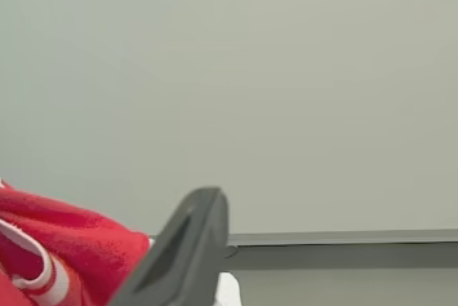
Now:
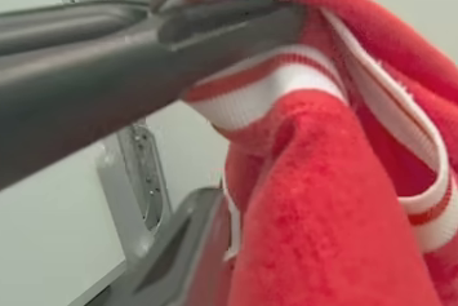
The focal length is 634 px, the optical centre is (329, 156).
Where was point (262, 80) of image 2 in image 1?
moved
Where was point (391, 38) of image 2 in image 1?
moved
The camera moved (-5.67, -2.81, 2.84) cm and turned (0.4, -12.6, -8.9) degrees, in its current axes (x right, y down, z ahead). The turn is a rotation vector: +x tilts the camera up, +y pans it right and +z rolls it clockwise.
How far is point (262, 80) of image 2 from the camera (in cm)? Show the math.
Match in image 1: it moved, so can't triangulate
Depth by eye ≈ 13.0 cm
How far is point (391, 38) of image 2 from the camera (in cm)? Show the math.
Match in image 1: it moved, so can't triangulate
Depth by eye ≈ 14.1 cm
